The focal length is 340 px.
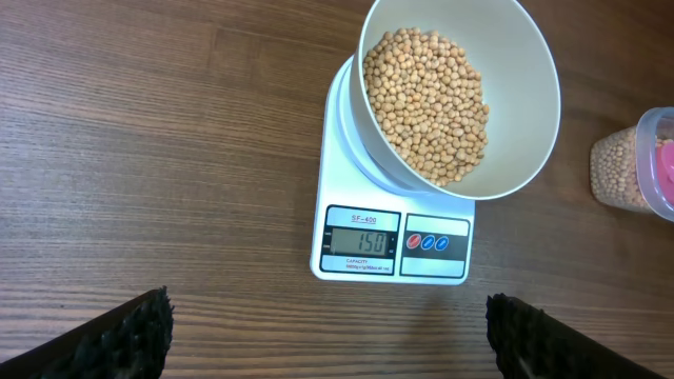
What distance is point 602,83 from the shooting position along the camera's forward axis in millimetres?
432

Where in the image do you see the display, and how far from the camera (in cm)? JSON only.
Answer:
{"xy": [359, 242], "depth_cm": 28.7}

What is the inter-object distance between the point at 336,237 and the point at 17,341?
0.744 feet

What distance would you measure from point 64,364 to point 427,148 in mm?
251

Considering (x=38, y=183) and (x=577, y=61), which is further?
(x=577, y=61)

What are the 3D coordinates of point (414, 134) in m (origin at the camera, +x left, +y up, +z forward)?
(-0.059, 0.044, 0.269)

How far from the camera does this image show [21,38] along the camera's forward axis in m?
0.24

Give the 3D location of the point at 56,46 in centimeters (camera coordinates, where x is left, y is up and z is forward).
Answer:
(21.0, 10.7, 25.1)

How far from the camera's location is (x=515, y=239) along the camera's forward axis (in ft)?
1.18

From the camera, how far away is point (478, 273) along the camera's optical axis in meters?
0.34

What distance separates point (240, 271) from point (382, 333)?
0.14 m

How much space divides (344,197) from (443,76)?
0.13 m

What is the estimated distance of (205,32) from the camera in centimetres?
28.7

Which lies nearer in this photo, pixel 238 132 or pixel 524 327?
pixel 524 327

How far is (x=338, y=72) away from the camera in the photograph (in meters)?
0.29

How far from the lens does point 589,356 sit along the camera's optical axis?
63 millimetres

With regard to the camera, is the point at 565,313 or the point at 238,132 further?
the point at 565,313

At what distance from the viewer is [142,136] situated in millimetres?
262
